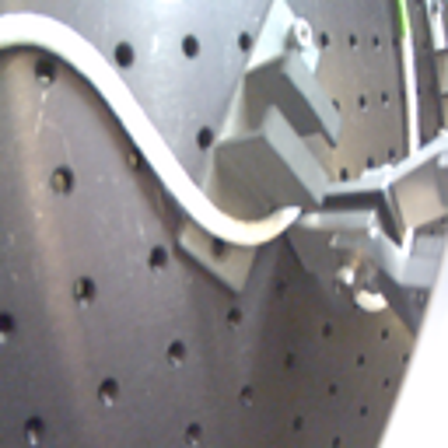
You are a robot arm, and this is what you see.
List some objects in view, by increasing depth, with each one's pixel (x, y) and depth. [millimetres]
white cable: [15, 29], 83 mm
gray metal bracket: [260, 159], 112 mm
silver metal screw: [299, 33], 139 mm

